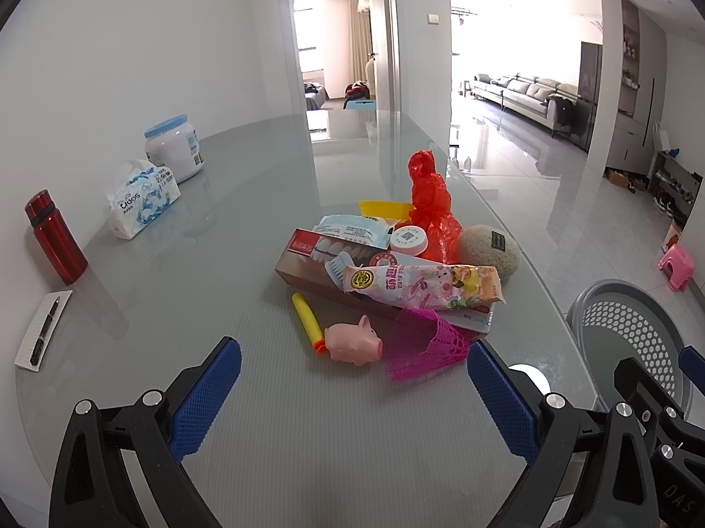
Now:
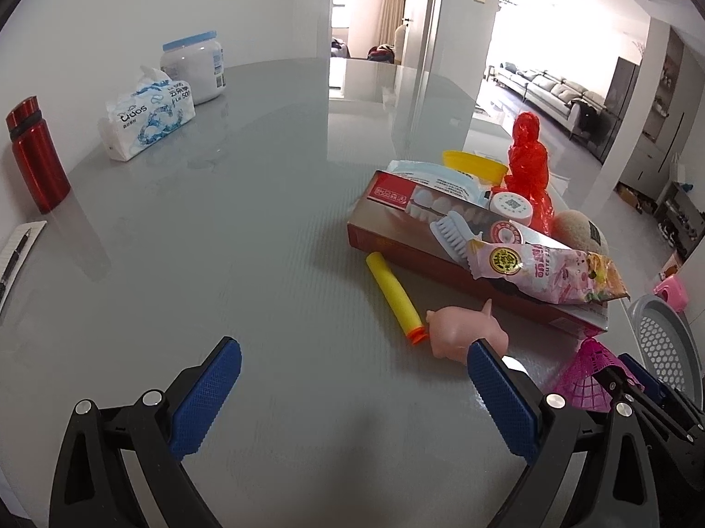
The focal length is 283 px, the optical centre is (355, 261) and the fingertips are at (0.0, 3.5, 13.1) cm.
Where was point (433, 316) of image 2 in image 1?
[326, 331]
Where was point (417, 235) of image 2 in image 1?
[315, 272]
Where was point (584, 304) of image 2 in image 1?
[449, 310]
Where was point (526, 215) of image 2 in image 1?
[416, 243]
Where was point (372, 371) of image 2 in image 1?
[292, 372]
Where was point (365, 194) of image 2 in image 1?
[287, 247]
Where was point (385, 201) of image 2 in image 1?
[298, 251]
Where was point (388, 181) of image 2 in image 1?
[302, 236]
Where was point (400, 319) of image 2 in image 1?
[309, 335]
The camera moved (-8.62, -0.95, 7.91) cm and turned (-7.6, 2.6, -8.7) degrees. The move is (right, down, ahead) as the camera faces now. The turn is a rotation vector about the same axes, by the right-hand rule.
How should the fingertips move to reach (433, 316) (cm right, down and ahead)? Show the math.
In image 1: (326, 331)
Lens distortion: small
Corrected for the turn = (326, 331) rotated by (7.6, -2.6, 8.7) degrees = (306, 287)
Disparity in x = 306 − 433 = -127 px
Pixels from centre = 306 − 355 = -49 px
Depth = (focal length × move right − pixels from centre × move ahead) ÷ disparity = (283 × (-8.62) − (-49) × 7.91) ÷ (-127) = (-2439.46 − (-387.59)) ÷ (-127) = -2051.87 ÷ (-127) = 16.2 cm
Right of the camera ≈ 4.6 cm
Down from the camera ≈ 3.3 cm
Offset = (right, down, depth) − fingertips = (4.6, 3.3, 16.2) − (0.0, 3.5, 13.1) = (4.6, -0.2, 3.1) cm
Is that point where the fingertips would close? no
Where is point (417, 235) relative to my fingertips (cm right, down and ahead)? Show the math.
In image 1: (315, 272)
Lens distortion: small
Corrected for the turn = (315, 272) rotated by (7.6, -2.6, 8.7) degrees = (303, 227)
Disparity in x = 303 − 417 = -114 px
Pixels from centre = 303 − 355 = -52 px
Depth = (focal length × move right − pixels from centre × move ahead) ÷ disparity = (283 × (-8.62) − (-52) × 7.91) ÷ (-114) = (-2439.46 − (-411.32)) ÷ (-114) = -2028.14 ÷ (-114) = 17.8 cm
Right of the camera = (x − centre x) × depth ÷ focal length = (417 − 355) × 17.8 ÷ 283 = 3.9 cm
Down from the camera = (y − centre y) × depth ÷ focal length = (235 − 261) × 17.8 ÷ 283 = -1.6 cm
Offset = (right, down, depth) − fingertips = (3.9, -1.6, 17.8) − (0.0, 3.5, 13.1) = (3.9, -5.1, 4.7) cm
Is that point where the fingertips would close? no
